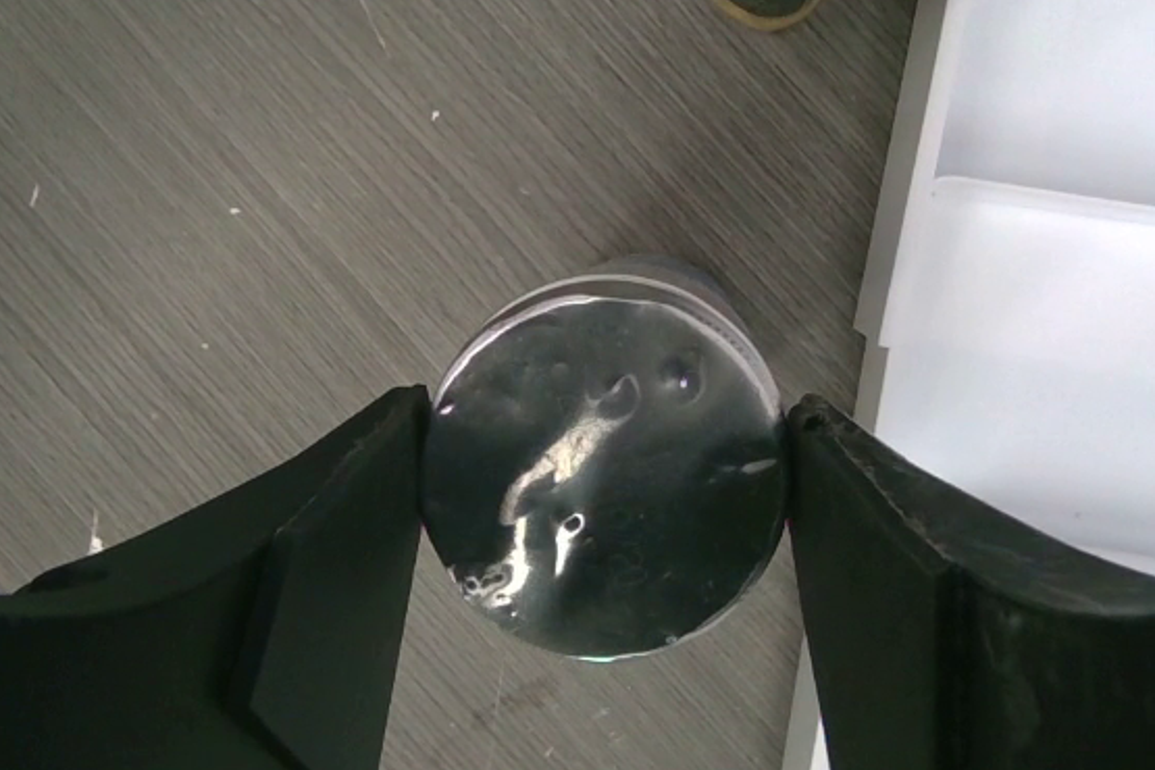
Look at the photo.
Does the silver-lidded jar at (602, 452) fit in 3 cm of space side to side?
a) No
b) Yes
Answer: a)
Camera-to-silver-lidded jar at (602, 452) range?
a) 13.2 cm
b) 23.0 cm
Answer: a)
